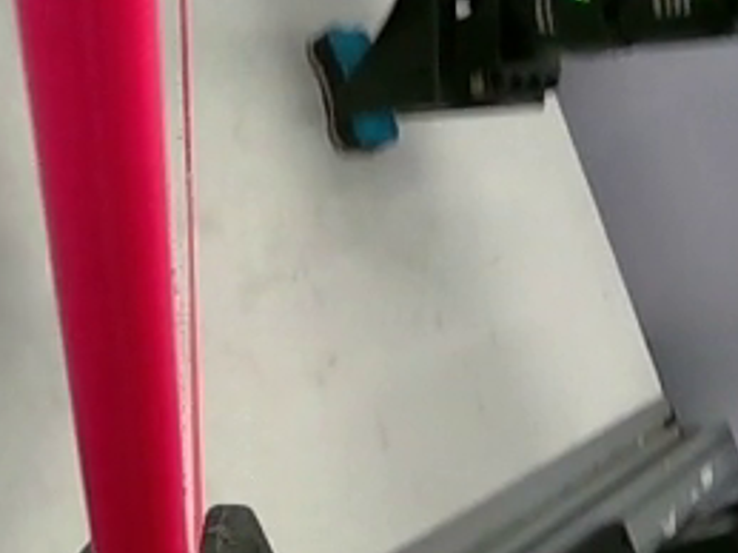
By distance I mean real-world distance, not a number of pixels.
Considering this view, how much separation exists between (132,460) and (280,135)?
0.56 m

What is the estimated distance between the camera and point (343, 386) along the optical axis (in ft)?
1.95

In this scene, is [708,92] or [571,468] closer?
[571,468]

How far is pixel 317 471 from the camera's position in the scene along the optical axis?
1.844 ft

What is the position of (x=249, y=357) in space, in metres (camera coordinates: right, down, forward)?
(-0.059, 0.040, 0.550)

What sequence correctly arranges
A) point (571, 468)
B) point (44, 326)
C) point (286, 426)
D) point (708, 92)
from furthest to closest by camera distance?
point (708, 92) → point (571, 468) → point (286, 426) → point (44, 326)

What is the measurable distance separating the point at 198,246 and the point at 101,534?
48.2 centimetres

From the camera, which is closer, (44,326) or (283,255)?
(44,326)

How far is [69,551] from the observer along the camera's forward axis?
0.44 metres

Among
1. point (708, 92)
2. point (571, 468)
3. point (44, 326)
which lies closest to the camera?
point (44, 326)

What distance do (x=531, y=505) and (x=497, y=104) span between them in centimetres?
24.6

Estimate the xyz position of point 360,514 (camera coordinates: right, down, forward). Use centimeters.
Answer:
(-0.5, 12.3, 57.4)

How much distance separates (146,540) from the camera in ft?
0.23

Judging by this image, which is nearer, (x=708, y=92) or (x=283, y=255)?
(x=283, y=255)

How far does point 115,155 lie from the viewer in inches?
2.15

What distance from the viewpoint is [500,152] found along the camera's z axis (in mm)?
778

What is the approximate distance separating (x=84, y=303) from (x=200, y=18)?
56.2cm

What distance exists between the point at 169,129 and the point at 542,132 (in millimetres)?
350

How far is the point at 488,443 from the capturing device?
673 mm

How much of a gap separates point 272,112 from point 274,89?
1.6 centimetres

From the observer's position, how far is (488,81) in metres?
0.59

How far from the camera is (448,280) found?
2.267 ft

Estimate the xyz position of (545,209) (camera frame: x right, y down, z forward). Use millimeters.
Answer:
(119, -44, 798)
